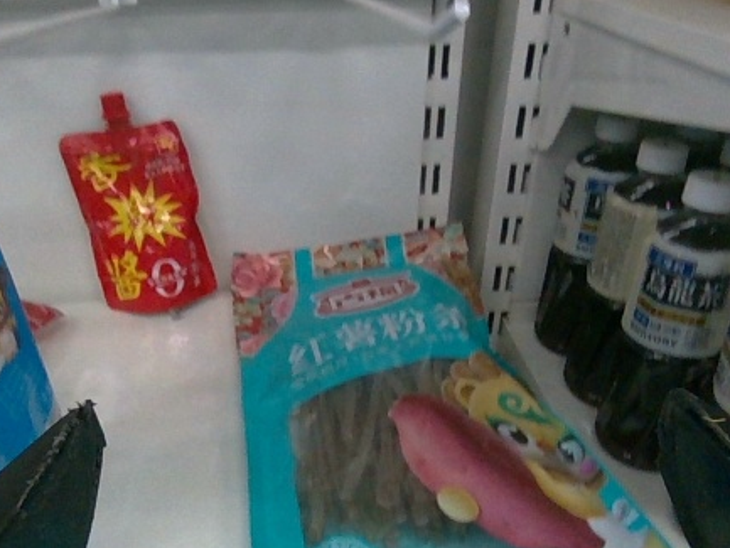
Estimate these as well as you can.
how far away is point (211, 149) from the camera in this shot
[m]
0.525
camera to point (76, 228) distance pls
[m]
0.534
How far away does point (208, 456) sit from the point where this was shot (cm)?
41.5
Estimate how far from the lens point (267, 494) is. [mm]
366
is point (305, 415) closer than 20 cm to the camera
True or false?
false
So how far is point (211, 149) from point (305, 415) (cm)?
23.2
